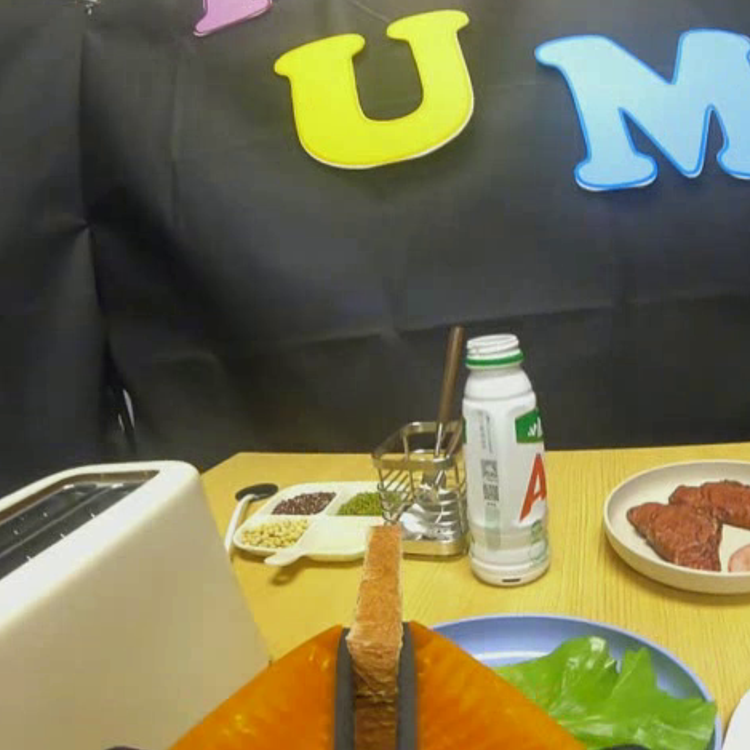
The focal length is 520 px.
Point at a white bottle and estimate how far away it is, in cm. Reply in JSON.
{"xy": [504, 461], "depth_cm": 35.3}
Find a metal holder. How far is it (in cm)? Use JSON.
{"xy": [421, 485], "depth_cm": 44.6}
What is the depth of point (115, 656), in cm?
16.1
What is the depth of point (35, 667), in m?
0.12
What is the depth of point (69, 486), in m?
0.26
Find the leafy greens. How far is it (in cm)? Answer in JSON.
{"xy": [613, 701], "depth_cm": 21.0}
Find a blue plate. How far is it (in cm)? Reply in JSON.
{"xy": [549, 629], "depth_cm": 28.0}
